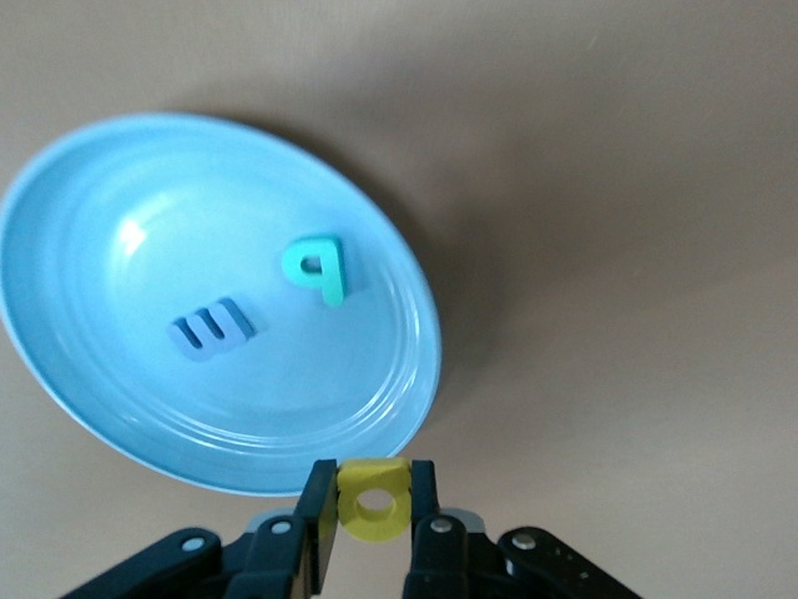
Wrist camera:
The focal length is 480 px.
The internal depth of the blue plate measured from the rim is 0.021 m.
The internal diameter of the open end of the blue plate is 0.186 m.
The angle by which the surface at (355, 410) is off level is 17 degrees.
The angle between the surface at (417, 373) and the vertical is 54 degrees.
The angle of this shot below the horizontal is 60 degrees.
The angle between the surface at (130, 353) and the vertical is 79 degrees.
